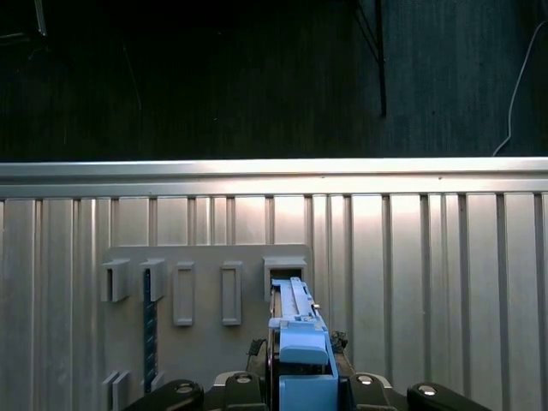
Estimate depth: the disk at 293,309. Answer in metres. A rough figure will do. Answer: 0.18 metres
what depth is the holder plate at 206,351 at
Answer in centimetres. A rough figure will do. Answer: 33 centimetres
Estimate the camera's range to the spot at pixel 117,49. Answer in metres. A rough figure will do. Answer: 1.18 metres
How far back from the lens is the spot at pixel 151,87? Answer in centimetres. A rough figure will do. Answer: 117 centimetres
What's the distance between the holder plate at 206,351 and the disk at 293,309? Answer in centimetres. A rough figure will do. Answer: 19 centimetres
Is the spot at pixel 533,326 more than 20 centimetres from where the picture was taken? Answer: Yes
